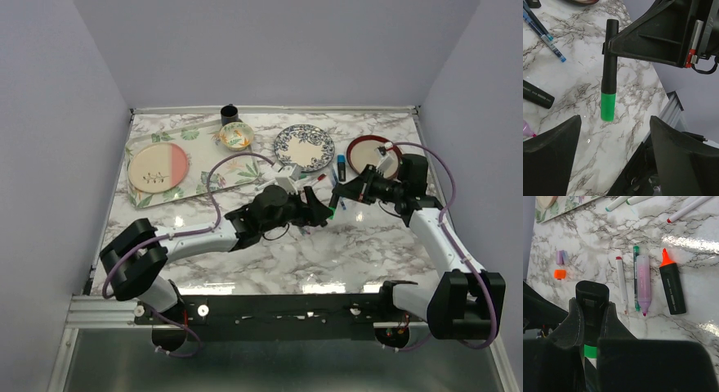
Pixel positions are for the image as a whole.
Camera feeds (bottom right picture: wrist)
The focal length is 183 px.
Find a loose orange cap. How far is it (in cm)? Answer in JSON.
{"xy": [559, 274], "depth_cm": 53.2}
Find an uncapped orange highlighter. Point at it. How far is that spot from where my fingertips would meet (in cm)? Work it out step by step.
Where the fingertips would meet: pixel (597, 305), depth ≈ 14.9 cm
Uncapped orange highlighter: pixel (671, 287), depth ≈ 26.2 cm
Ahead = object depth − fingertip depth = 26.2 − 14.9 = 11.3 cm
Right of the fingertips ≈ 10.2 cm
Down from the fingertips ≈ -1.1 cm
Straight-line distance = √(ahead² + right² + down²) = √(11.3² + 10.2² + (-1.1)²) = 15.3 cm
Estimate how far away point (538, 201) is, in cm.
67.7
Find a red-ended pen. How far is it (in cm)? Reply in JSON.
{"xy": [701, 199], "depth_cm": 24.0}
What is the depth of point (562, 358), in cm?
4.6
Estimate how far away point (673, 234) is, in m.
0.278
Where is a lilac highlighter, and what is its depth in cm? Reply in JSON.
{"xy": [643, 283], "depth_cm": 30.2}
